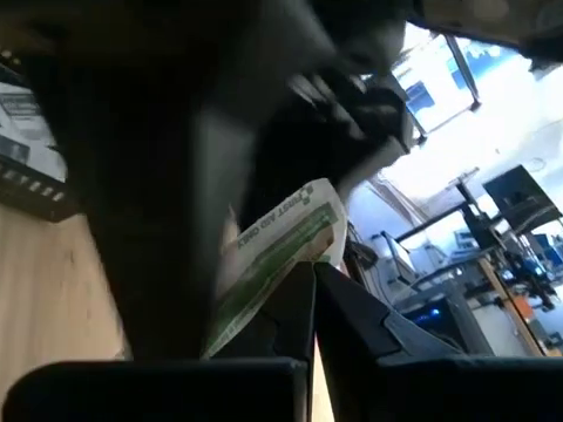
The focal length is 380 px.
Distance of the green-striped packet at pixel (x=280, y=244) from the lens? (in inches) 4.2 in
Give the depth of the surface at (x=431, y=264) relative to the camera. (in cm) 355.2 cm
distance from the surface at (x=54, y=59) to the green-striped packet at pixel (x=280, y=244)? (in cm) 6.7 cm
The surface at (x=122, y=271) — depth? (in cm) 7.1 cm
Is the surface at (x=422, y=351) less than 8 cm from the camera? Yes
